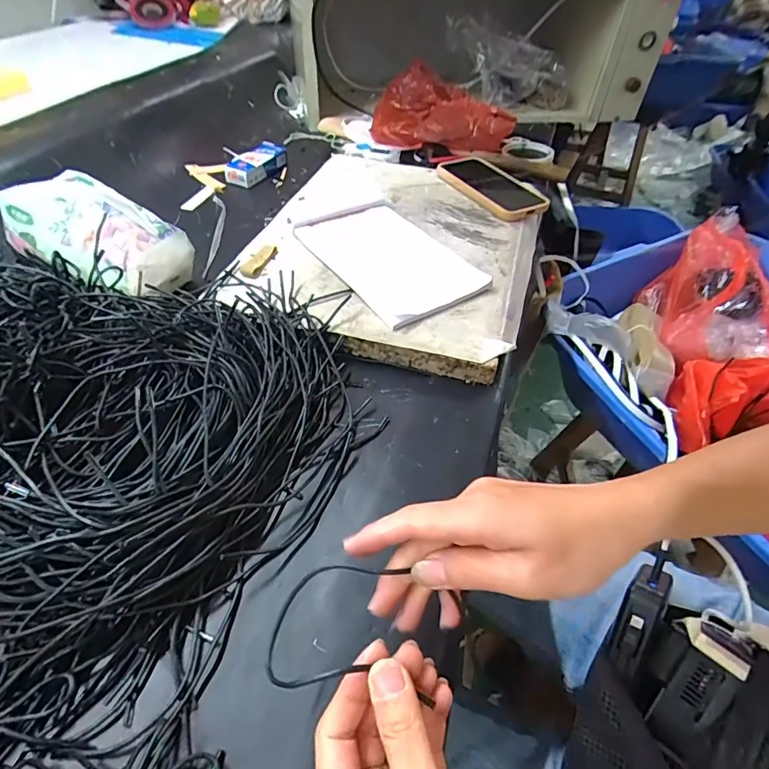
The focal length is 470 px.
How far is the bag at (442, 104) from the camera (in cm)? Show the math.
Opposite edges: (386, 86), (498, 150)
Physical size ≈ 22.5 cm
Size in the image = √((498 − 386)² + (150 − 86)²) = 129 px
Distance from the camera = focal length × physical size ÷ size in the image = 470 × 22.5 ÷ 129 = 82.0 cm
